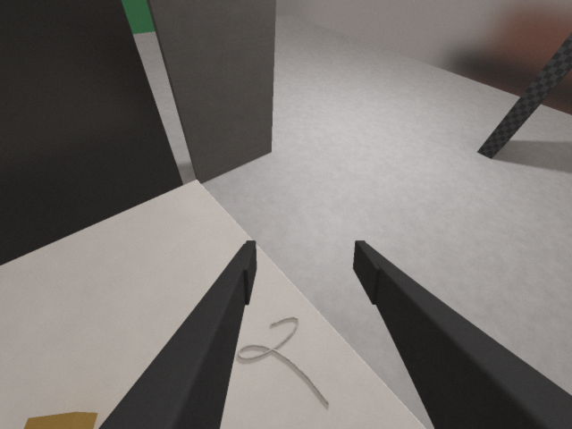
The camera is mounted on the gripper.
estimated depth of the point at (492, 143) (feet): 6.7
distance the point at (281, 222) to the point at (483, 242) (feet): 4.1
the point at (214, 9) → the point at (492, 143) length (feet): 7.5
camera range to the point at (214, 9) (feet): 3.6
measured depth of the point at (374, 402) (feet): 1.1
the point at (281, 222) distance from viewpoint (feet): 4.9
